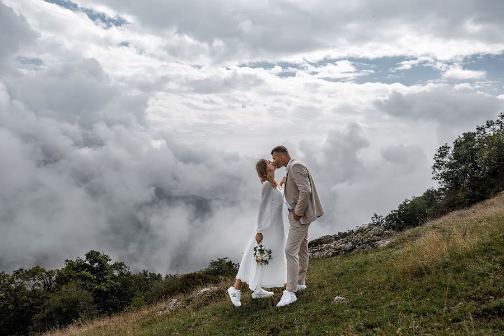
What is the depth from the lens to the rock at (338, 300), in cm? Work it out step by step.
Opposite edges: (331, 302), (346, 300)
Real span parallel to the image plane ≈ 29.0 cm
Span in pixels = √((346 - 331)² + (302 - 300)²) = 15 px
Focal length ≈ 320 px
Depth = focal length · real span / span in pixels = 320 · 29.0 / 15 = 618.7 cm
